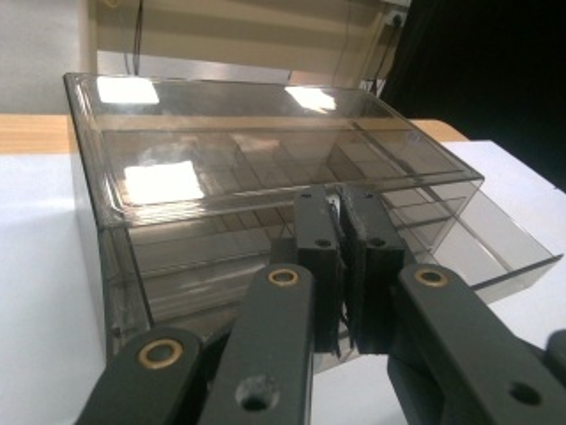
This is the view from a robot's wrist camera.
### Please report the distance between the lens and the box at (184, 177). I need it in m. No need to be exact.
around 0.17 metres

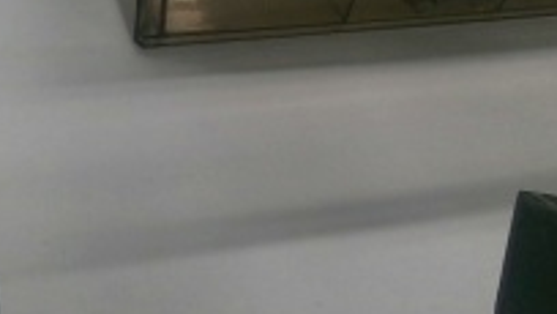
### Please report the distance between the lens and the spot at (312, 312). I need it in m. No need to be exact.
around 0.15 metres

